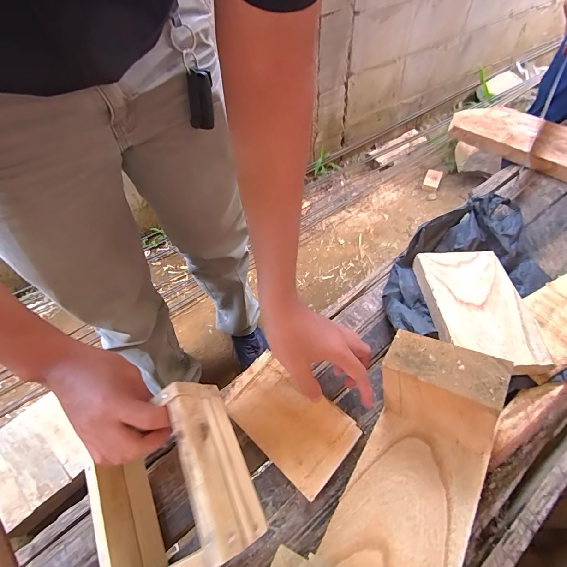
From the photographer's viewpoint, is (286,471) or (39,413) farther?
(39,413)

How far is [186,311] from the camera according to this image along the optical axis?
47.07 inches

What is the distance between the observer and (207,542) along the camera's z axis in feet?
0.884

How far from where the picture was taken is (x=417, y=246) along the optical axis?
514mm

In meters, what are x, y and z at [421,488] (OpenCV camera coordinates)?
(0.144, 0.214, 0.353)

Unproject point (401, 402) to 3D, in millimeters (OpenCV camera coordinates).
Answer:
(135, 136, 388)

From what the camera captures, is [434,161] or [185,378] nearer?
[185,378]

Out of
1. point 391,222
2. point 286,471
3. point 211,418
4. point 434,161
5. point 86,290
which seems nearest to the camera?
point 211,418

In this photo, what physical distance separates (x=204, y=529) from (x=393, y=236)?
1.284 meters

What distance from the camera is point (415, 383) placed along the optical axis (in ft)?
1.126

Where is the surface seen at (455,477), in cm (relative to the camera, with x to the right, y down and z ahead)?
(17.8, 20.1, 35.0)

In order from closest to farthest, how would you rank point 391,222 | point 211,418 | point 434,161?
point 211,418, point 391,222, point 434,161

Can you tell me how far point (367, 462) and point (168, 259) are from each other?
3.926ft

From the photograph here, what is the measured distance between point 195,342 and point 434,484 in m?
0.879

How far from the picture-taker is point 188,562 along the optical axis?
26.8 centimetres

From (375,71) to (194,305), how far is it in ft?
4.142

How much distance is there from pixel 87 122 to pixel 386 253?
1.152 meters

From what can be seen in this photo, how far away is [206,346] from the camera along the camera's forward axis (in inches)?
43.40

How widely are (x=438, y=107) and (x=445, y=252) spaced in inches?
64.11

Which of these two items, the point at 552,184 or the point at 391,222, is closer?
the point at 552,184

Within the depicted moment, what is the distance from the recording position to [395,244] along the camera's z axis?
4.517 ft

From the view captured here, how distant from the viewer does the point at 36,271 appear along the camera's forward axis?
48.1 cm

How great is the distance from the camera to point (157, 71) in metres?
0.401
